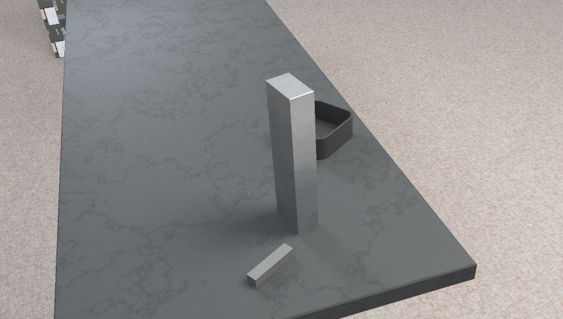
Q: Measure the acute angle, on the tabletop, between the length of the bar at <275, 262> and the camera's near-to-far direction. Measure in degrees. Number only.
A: 45
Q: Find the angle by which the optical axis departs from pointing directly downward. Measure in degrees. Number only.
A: 54
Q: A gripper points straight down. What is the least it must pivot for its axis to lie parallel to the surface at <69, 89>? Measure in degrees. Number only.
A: 90
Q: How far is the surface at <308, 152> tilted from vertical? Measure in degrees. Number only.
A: 0
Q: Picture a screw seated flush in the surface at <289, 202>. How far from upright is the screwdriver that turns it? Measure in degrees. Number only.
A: 90
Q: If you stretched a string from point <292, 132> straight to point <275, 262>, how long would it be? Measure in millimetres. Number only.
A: 169
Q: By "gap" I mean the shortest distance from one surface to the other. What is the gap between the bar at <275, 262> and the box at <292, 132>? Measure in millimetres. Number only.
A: 31
